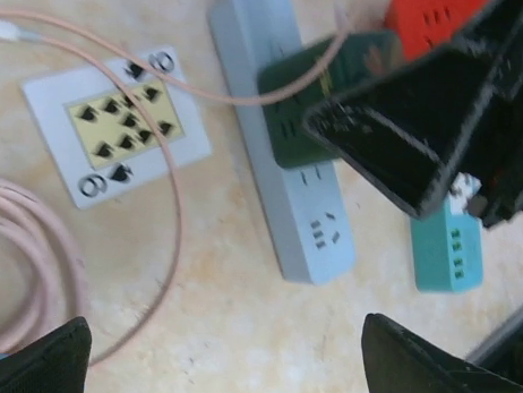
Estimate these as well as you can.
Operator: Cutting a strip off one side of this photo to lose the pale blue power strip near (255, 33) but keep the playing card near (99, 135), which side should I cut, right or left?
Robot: right
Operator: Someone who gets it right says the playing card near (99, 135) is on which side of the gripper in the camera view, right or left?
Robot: left
